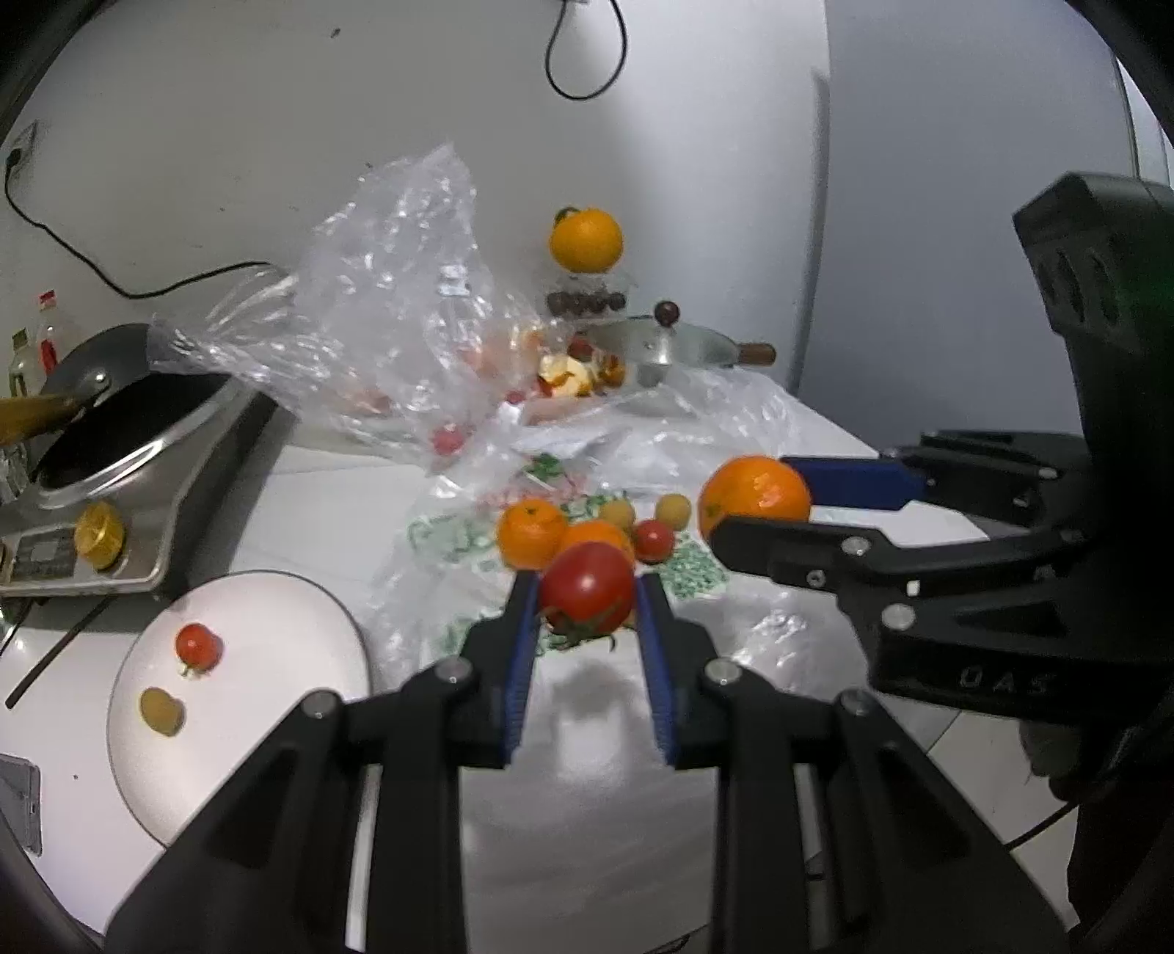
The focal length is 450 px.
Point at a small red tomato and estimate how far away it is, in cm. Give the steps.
Location: (654, 538)
Edges: (651, 519), (657, 563)
Size in pixels = √((657 − 651)² + (563 − 519)²) = 44 px
True size ≈ 2.8 cm
Depth = focal length × true size ÷ size in pixels = 450 × 2.8 ÷ 44 = 28.6 cm
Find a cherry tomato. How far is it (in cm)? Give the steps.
Location: (588, 584)
Edges: (573, 545), (598, 636)
Size in pixels = √((598 − 573)² + (636 − 545)²) = 94 px
True size ≈ 2.5 cm
Depth = focal length × true size ÷ size in pixels = 450 × 2.5 ÷ 94 = 12.0 cm
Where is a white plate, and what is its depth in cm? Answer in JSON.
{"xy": [287, 634], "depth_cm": 20.1}
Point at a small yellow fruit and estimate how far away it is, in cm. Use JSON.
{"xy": [674, 508], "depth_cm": 30.2}
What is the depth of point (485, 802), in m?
0.149
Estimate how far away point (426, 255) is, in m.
0.333
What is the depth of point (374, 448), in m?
0.381
